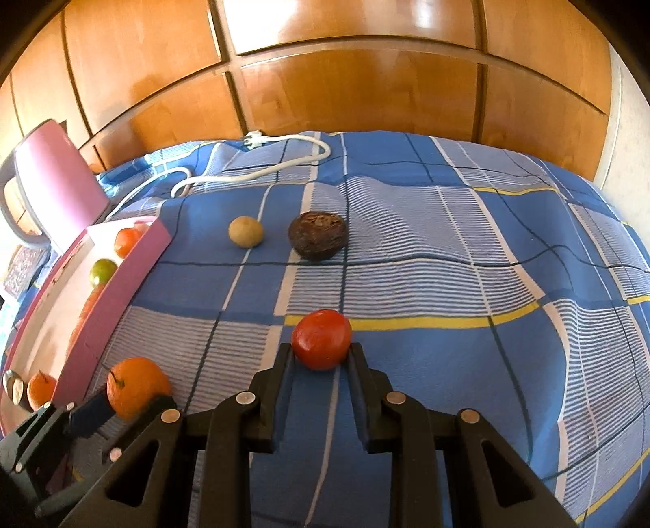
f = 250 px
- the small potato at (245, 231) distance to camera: 0.184 m
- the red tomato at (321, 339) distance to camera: 0.110 m
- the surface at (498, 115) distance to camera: 0.262 m
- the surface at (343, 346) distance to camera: 0.113 m
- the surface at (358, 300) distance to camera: 0.149 m
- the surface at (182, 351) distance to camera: 0.139 m
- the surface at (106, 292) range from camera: 0.142 m
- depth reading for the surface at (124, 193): 0.357 m
